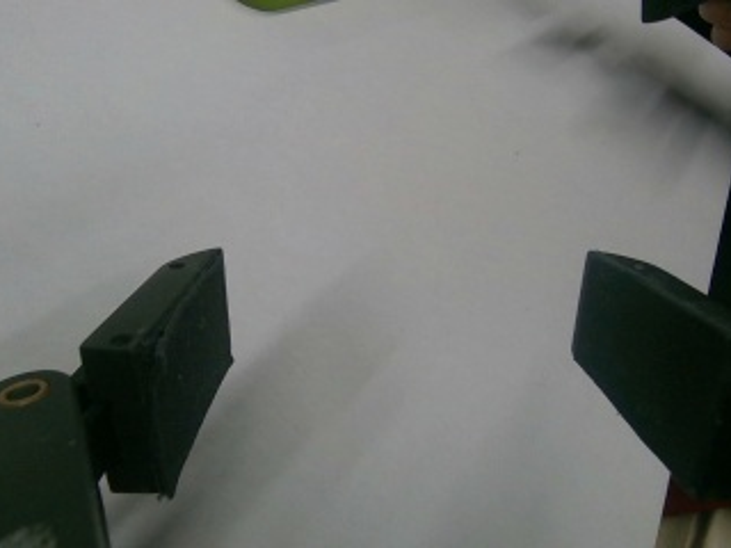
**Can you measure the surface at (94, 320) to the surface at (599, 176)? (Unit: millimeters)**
Straight-line distance, the surface at (94, 320) to the surface at (599, 176): 248 mm.

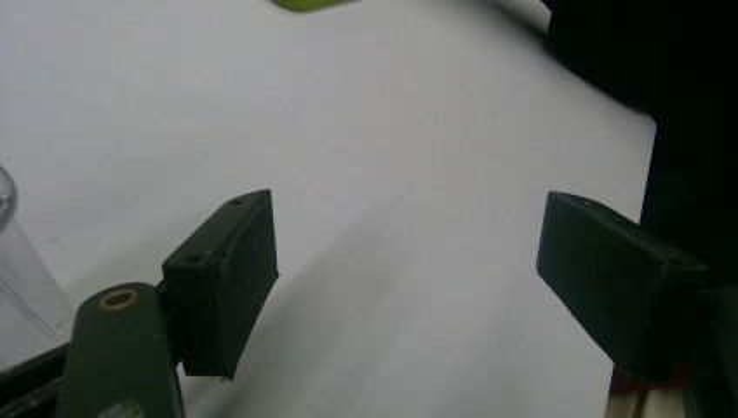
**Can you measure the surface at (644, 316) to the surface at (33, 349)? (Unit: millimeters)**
Straight-line distance, the surface at (644, 316) to the surface at (33, 349): 145 mm.

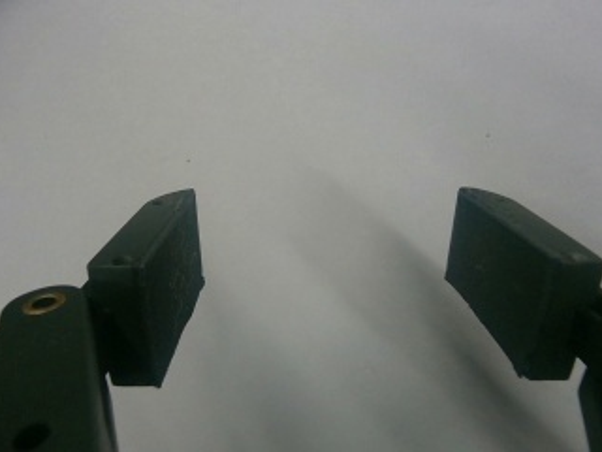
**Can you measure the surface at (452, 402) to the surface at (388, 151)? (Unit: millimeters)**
Straight-line distance, the surface at (452, 402) to the surface at (388, 151): 85 mm.

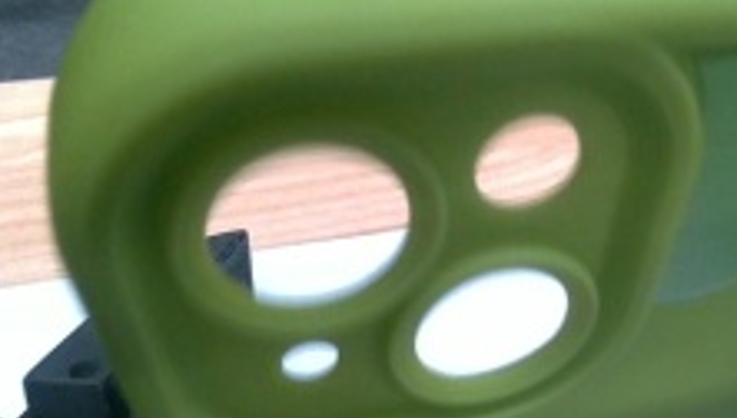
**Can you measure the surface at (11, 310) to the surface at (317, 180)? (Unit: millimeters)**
Straight-line distance, the surface at (11, 310) to the surface at (317, 180): 101 mm.

